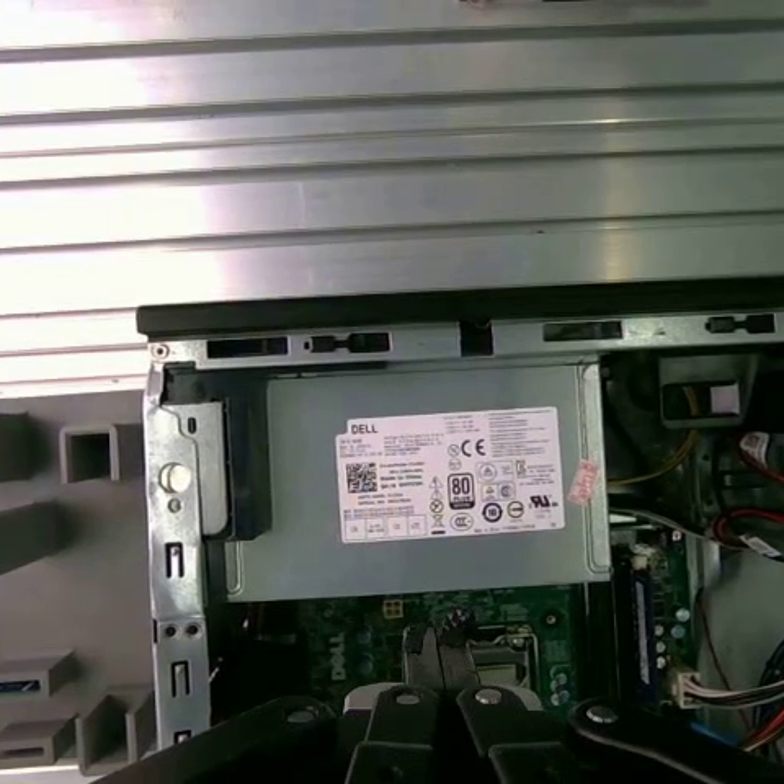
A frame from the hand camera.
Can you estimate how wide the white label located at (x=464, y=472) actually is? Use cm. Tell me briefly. To grasp the white label located at (x=464, y=472), the gripper must open about 4.2 cm.
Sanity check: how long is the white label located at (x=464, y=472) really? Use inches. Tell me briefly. Lengthwise, the white label located at (x=464, y=472) comes in at around 3.0 in.
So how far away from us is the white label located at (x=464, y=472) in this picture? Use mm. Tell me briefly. In camera coordinates, the white label located at (x=464, y=472) has a depth of 223 mm.
